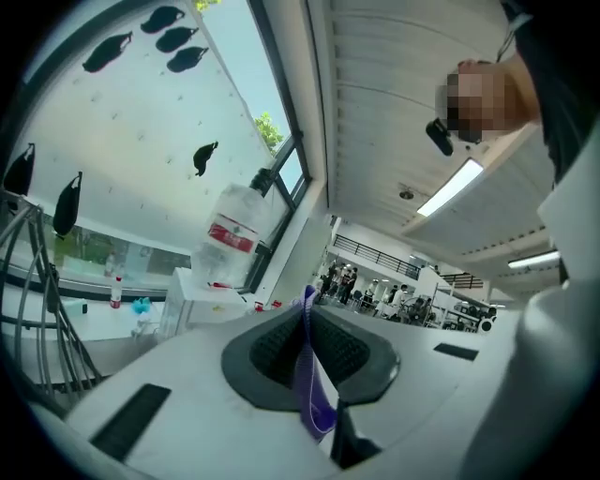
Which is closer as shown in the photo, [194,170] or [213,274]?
[213,274]

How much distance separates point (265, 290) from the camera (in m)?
1.98

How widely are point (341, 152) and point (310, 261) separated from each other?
175.0 cm

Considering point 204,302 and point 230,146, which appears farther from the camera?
point 230,146

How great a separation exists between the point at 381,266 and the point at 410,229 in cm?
244.2

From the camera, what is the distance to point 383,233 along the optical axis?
3187 millimetres

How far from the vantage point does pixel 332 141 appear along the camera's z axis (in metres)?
1.63

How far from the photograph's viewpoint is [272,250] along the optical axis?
2.13 meters

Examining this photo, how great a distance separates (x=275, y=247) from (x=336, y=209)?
6.788ft

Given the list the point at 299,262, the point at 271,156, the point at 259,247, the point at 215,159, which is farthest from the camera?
the point at 299,262

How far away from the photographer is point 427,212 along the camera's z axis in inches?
66.31

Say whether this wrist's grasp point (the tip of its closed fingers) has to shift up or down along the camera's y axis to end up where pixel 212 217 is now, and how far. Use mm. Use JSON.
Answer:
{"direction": "up", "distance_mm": 141}

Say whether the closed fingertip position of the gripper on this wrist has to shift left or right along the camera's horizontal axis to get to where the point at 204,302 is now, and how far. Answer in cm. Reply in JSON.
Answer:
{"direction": "left", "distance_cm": 37.7}

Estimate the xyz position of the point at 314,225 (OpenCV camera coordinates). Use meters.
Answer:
(0.175, -0.211, 2.182)

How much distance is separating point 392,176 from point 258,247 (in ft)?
7.45

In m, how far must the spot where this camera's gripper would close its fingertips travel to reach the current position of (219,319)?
0.61

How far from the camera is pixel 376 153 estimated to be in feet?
5.50

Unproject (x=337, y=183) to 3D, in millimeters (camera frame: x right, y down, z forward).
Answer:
(697, -1154, 2766)

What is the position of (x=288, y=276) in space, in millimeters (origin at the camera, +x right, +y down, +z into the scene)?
(-219, 544, 2020)

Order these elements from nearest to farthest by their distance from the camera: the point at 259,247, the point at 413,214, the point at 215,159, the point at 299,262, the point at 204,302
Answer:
1. the point at 204,302
2. the point at 215,159
3. the point at 259,247
4. the point at 299,262
5. the point at 413,214

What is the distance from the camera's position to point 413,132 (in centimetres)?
112.5

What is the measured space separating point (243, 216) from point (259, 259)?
1.67 meters

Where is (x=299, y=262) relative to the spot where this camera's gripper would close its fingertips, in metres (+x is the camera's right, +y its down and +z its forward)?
(-0.063, 0.287, 1.946)

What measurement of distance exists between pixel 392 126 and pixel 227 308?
2.20m

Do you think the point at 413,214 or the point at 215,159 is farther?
the point at 413,214

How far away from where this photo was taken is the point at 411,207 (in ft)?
7.49

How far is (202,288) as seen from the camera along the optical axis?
0.49 metres
